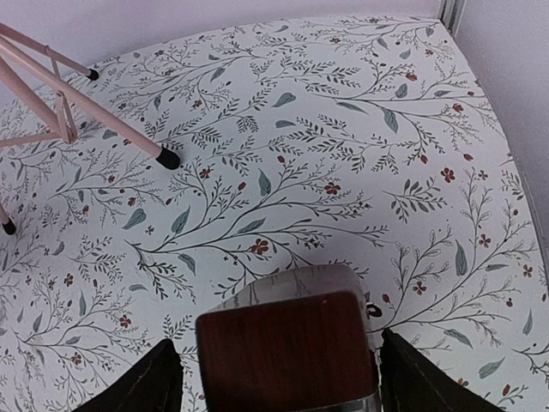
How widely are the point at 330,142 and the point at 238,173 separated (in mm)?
104

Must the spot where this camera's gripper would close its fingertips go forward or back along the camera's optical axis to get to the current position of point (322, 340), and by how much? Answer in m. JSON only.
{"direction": "back", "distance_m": 0.029}

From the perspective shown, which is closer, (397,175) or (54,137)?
(397,175)

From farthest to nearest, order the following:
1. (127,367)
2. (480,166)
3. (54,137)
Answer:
(54,137)
(480,166)
(127,367)

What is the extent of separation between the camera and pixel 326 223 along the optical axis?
0.27 meters

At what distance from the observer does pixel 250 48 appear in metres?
0.40

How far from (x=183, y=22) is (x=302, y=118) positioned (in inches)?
12.56

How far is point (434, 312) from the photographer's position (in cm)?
22.1

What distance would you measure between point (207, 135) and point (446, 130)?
0.28 m

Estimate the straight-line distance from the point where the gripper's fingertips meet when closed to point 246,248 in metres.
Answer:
0.18

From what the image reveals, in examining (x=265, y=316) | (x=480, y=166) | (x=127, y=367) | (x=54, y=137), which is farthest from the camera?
(x=54, y=137)

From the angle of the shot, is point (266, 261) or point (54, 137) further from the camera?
point (54, 137)

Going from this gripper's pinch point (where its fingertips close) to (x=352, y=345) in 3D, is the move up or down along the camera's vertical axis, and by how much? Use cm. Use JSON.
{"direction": "up", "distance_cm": 1.9}

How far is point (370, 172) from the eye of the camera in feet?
0.94

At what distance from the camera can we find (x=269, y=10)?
42.6 centimetres

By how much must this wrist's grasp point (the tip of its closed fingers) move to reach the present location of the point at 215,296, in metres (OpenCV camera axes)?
(-0.057, 0.033, 0.165)

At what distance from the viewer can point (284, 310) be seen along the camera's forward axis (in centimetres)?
6.8

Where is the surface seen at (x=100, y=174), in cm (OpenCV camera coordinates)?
(-23.5, -4.0, 34.4)

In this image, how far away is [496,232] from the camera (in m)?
0.24

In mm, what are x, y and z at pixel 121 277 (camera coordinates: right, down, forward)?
(-166, 79, 279)

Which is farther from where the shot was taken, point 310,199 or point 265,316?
point 310,199

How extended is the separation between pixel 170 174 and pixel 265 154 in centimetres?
11.3

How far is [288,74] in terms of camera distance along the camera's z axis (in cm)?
36.1

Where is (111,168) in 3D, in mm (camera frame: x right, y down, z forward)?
(-218, -47, 344)

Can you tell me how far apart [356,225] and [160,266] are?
7.77 inches

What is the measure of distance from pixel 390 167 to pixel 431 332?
166mm

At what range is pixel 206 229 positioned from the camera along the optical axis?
0.943 feet
